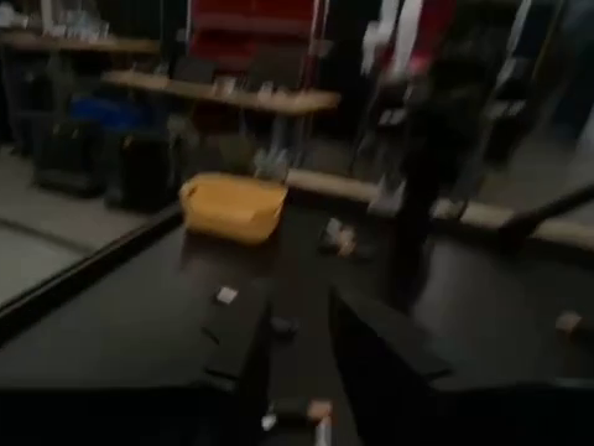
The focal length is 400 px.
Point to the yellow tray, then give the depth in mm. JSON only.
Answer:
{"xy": [232, 205], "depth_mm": 677}

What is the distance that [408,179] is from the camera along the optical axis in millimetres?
715

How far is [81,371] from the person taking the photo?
0.34 meters

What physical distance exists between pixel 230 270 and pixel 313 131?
131.54 inches

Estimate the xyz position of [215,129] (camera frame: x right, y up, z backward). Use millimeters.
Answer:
(-797, 912, -3866)

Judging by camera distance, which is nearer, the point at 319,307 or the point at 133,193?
the point at 319,307

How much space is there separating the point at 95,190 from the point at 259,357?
118.98 inches

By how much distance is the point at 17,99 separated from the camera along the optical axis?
3152mm

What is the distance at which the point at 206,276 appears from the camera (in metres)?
0.50

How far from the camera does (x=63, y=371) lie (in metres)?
0.34

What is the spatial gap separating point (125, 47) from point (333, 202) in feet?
10.80

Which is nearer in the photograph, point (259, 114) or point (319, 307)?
point (319, 307)

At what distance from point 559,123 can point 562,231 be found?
4.05 meters

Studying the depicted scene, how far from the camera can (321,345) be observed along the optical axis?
41.3 centimetres

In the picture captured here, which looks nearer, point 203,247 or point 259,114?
point 203,247

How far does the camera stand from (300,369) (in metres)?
0.38

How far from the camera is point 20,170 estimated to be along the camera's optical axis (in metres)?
3.00

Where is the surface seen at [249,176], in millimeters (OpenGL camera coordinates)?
(-83, 79, -683)
